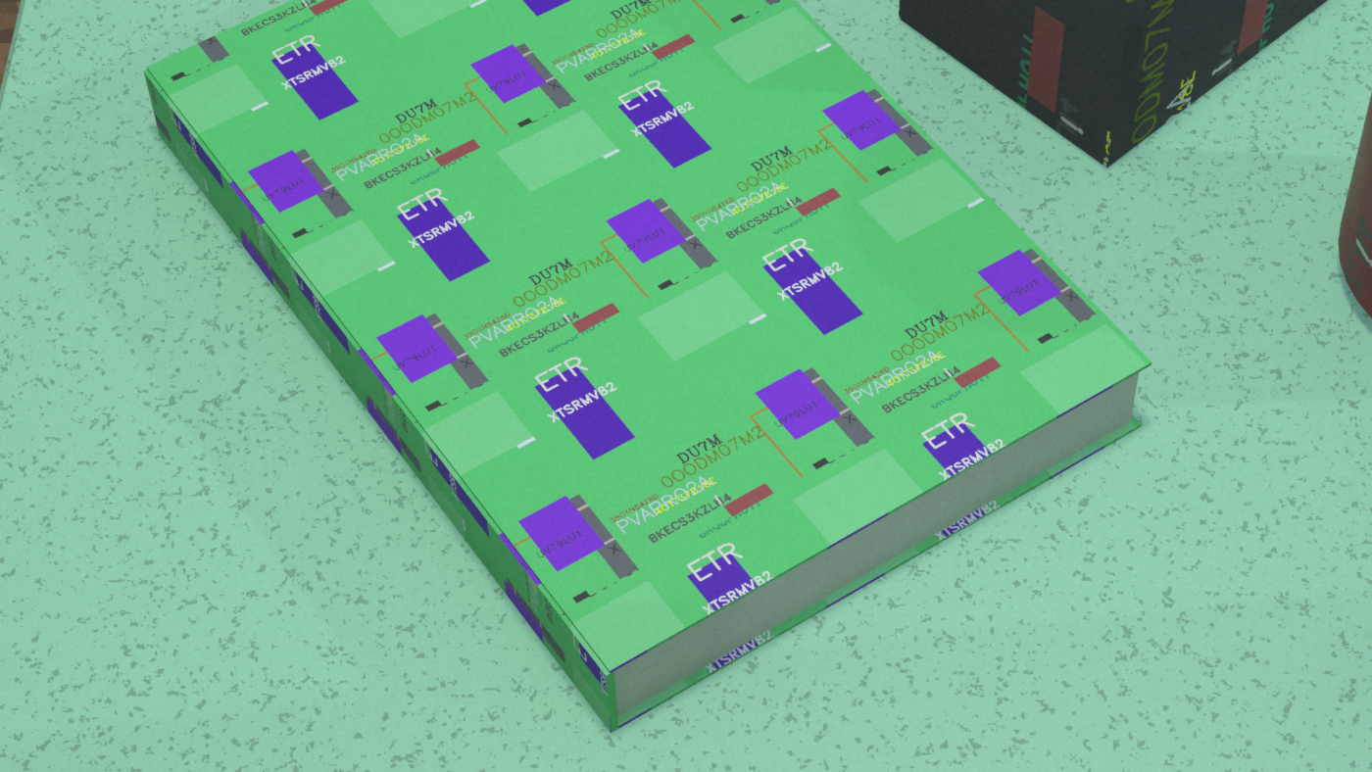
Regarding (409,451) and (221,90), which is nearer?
(409,451)

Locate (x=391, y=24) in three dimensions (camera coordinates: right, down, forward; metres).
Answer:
(-0.072, -0.089, 0.705)

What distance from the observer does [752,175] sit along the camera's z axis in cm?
67.2

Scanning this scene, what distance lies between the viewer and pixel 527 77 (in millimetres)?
693

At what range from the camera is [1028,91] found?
2.324 ft

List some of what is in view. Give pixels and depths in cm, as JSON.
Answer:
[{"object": "book", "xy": [648, 303], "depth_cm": 64.9}]

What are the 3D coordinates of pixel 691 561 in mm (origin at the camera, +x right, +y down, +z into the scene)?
(1, 37, 605)

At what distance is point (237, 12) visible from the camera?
74.3cm

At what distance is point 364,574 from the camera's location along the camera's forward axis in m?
0.63

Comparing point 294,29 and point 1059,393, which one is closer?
point 1059,393

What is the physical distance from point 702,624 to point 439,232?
0.12 metres

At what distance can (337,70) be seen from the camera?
69.6 centimetres

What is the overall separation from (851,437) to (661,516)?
4.6cm

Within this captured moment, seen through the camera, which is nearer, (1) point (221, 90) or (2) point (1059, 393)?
(2) point (1059, 393)

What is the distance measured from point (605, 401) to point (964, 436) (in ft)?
0.26

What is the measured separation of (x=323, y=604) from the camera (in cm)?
62.9

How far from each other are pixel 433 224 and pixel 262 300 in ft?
0.16

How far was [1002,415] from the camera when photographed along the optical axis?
62.7 centimetres
